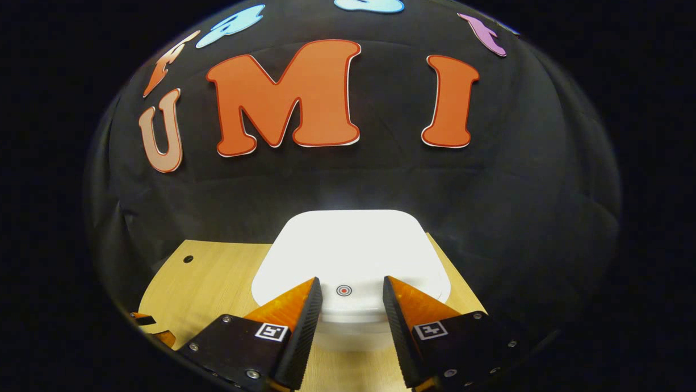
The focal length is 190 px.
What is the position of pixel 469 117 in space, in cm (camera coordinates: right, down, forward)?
(30.8, -23.0, 34.6)

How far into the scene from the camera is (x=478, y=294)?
53.1 centimetres

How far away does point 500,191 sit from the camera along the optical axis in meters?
0.438

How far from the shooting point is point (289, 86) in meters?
0.292

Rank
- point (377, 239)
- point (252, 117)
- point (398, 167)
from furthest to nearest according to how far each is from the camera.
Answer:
point (398, 167), point (252, 117), point (377, 239)

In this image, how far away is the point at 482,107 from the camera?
32.3 centimetres

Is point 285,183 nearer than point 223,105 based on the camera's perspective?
No

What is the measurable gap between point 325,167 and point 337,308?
0.353 meters

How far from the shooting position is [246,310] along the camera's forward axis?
322 mm

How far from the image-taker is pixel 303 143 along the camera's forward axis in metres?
0.377

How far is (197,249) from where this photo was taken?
53.0 cm

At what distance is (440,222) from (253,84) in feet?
2.373

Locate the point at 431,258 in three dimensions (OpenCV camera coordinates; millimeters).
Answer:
(96, 79, 180)

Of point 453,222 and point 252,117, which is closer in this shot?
point 252,117

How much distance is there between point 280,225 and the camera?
1.776ft

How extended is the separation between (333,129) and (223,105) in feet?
0.880

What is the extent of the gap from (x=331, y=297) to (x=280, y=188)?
376mm
